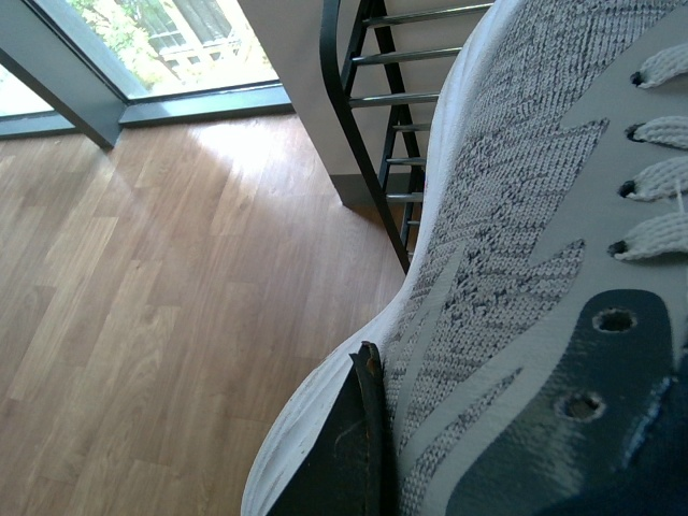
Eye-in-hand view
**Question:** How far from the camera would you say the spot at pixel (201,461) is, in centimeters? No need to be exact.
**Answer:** The camera is separated from the spot at pixel (201,461) by 74 centimeters.

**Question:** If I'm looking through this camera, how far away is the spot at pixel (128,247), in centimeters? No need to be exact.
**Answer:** The distance between the lens and the spot at pixel (128,247) is 106 centimeters.

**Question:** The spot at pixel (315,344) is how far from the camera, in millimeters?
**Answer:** The camera is separated from the spot at pixel (315,344) by 776 millimeters.

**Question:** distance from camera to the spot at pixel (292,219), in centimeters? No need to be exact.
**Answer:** From the viewpoint of this photo, the spot at pixel (292,219) is 94 centimeters away.

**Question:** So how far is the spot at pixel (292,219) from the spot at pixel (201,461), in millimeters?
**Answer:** The 3D distance between the spot at pixel (292,219) and the spot at pixel (201,461) comes to 501 millimeters.

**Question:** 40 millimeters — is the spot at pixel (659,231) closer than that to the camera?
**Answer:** No.

